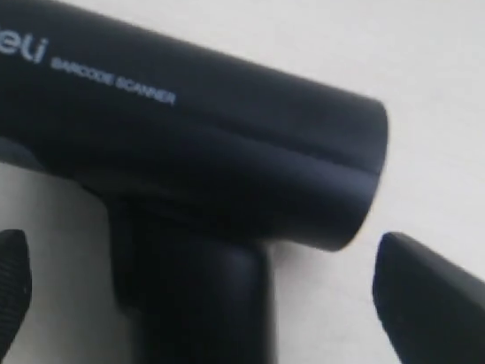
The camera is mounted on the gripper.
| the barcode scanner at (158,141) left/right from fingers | Left: 1.1 centimetres |
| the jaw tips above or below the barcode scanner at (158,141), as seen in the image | Below |
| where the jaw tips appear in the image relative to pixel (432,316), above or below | Above |
